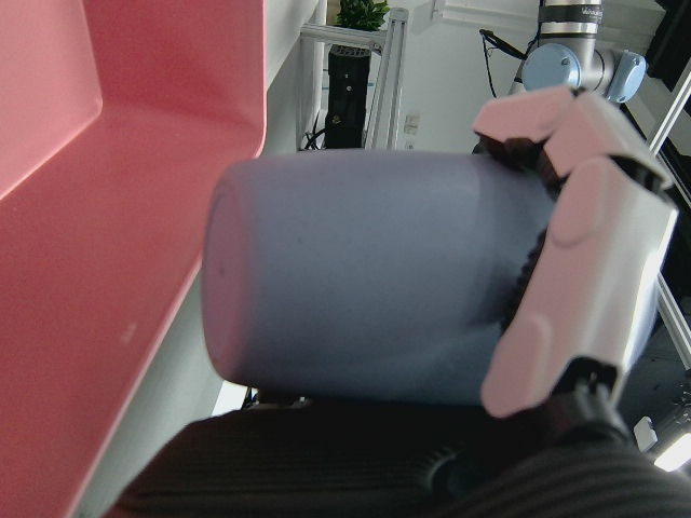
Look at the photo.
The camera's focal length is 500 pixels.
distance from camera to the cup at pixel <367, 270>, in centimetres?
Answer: 9.9 cm
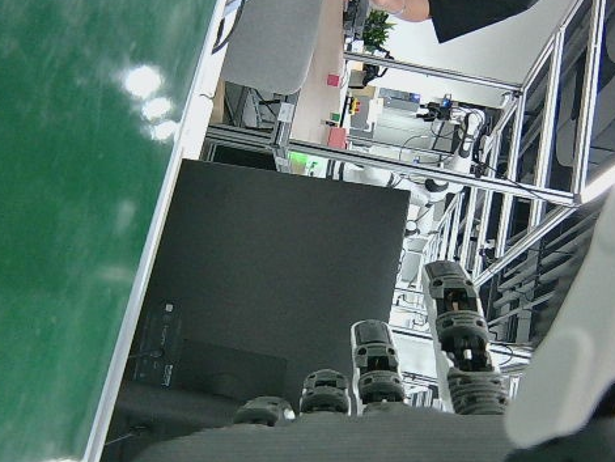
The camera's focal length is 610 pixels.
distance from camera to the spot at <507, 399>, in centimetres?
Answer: 17.4 cm
